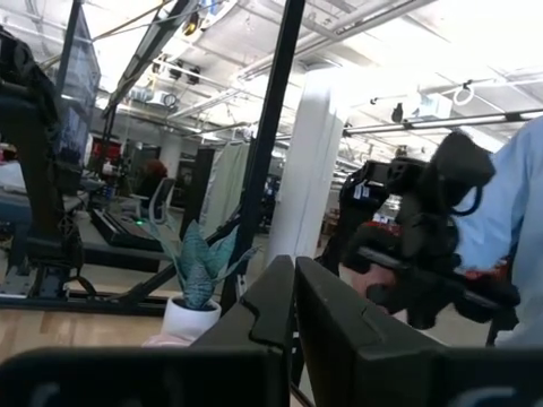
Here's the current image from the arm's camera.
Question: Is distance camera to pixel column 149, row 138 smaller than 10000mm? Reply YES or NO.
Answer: YES

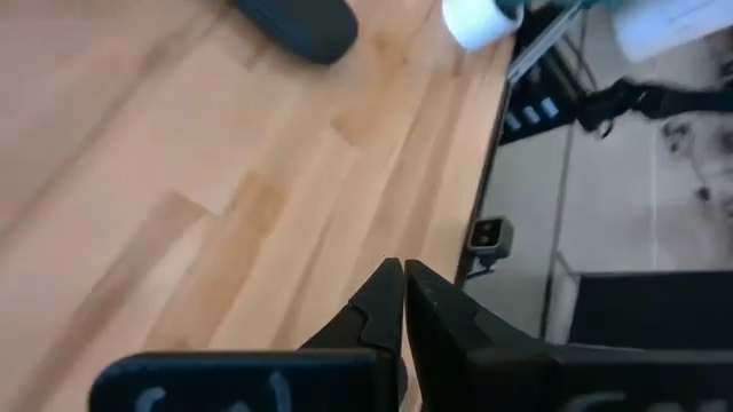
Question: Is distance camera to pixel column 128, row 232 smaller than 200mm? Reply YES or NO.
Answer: NO

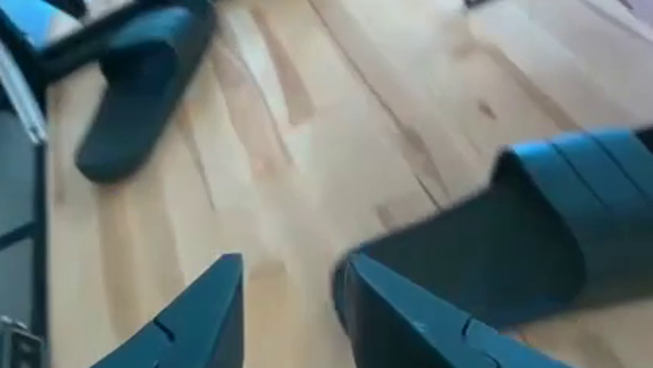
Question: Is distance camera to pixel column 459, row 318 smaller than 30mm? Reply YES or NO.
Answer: NO

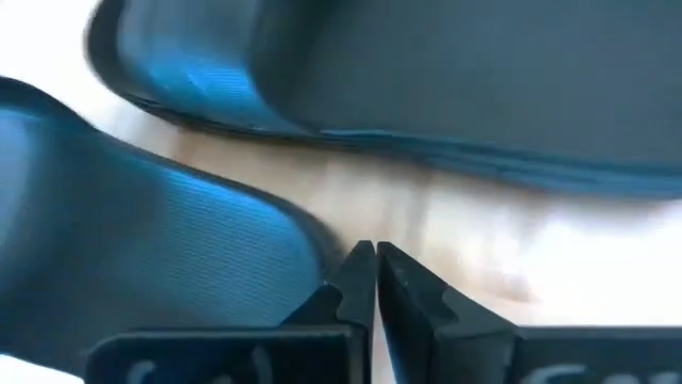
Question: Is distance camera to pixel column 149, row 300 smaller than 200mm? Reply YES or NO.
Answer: YES

